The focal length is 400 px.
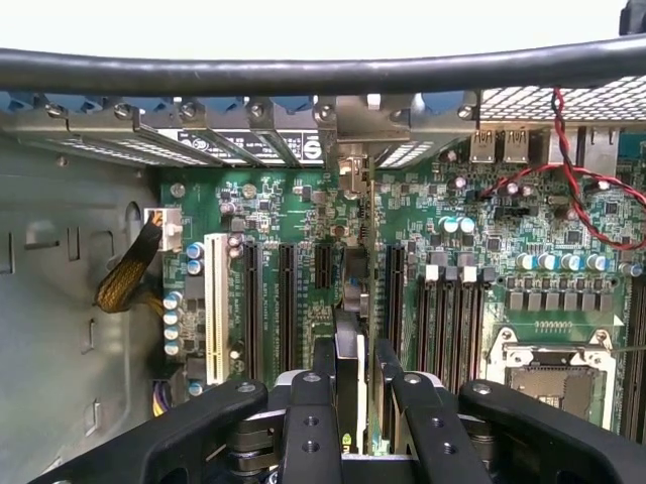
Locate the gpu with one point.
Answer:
(348,378)

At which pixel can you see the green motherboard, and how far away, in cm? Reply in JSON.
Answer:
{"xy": [485, 253], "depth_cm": 22.9}

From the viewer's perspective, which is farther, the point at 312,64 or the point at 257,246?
the point at 257,246

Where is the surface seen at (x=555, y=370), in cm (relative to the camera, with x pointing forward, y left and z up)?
(23.1, -13.7, -7.3)

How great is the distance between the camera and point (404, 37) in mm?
74

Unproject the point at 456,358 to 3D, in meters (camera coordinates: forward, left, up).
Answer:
(0.232, -0.079, -0.066)

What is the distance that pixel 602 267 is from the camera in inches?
8.64

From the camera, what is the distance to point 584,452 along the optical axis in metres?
0.076

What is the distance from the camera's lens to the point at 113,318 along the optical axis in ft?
0.652

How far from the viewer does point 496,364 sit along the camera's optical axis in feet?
0.761

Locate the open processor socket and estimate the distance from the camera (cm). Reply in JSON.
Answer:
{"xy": [550, 368], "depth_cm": 23.2}

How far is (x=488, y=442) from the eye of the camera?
0.315ft

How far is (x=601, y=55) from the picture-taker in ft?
0.214

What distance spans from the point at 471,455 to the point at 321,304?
0.540 feet

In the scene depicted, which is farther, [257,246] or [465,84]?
[257,246]

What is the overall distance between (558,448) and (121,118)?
140 mm

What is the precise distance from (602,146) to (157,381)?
261 mm

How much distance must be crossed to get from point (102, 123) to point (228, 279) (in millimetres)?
127

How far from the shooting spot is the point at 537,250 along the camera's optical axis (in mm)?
228
